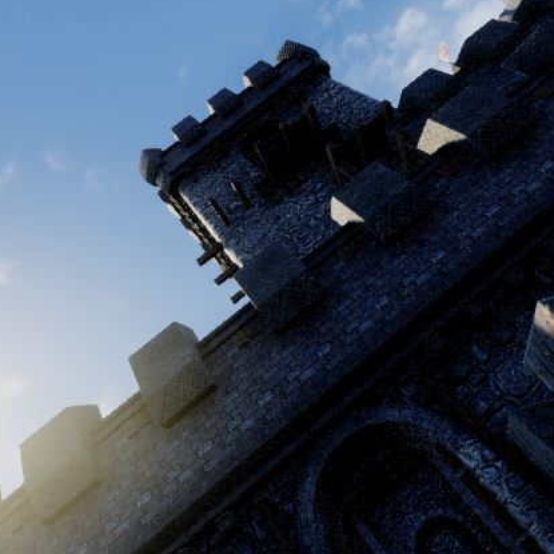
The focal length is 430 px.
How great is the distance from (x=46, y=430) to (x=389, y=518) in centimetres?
1957

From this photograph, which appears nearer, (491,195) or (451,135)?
(491,195)

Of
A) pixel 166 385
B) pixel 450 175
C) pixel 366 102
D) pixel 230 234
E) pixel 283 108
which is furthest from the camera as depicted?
pixel 283 108

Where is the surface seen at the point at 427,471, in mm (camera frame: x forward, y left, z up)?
(23405, -7858, -10169)

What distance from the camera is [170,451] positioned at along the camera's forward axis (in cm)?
863

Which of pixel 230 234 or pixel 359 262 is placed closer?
pixel 359 262

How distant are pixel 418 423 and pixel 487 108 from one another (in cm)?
706

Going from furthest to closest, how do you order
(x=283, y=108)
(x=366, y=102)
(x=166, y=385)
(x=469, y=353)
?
(x=283, y=108) → (x=366, y=102) → (x=166, y=385) → (x=469, y=353)

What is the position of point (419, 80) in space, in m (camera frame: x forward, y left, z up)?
(15.16, -5.05, 7.03)

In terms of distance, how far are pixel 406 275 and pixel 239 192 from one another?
35.1 feet

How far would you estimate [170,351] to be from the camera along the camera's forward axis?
9252mm

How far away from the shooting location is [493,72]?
48.7ft

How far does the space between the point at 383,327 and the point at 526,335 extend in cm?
247

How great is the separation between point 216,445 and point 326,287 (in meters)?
3.88

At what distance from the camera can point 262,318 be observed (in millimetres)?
9517

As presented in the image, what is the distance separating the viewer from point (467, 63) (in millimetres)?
15583

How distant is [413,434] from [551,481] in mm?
2488

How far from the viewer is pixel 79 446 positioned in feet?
29.0

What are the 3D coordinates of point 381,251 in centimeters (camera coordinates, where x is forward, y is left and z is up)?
(937, -223, 58)

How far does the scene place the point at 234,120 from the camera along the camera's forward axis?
2203 centimetres

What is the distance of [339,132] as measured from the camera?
1899 centimetres

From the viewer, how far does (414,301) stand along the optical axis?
853 centimetres

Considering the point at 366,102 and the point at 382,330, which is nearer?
the point at 382,330
